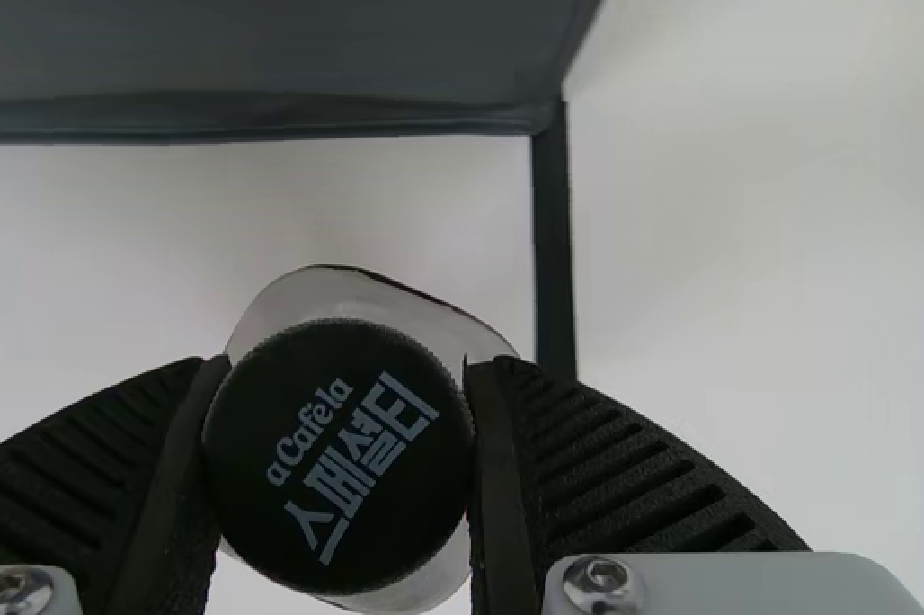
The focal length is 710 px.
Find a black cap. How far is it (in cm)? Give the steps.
Location: (337, 430)
Edge pixels: (337, 320), (337, 594)
Apparent size = 594 - 320 = 274 px
Physical size ~ 3.6 cm
Depth = focal length * physical size / apparent size = 710 * 3.6 / 274 = 9.3 cm
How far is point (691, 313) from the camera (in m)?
0.33
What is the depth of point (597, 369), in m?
0.32
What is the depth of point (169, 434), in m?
0.09
